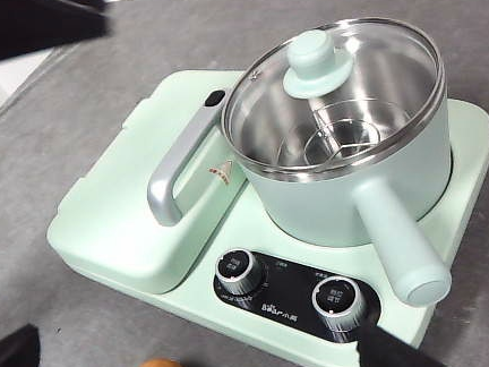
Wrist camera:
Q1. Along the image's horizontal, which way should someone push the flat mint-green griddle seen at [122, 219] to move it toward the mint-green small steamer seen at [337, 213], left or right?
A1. Right

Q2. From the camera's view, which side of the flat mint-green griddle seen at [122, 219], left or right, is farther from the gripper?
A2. Left

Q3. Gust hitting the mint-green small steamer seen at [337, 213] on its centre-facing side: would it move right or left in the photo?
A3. Right

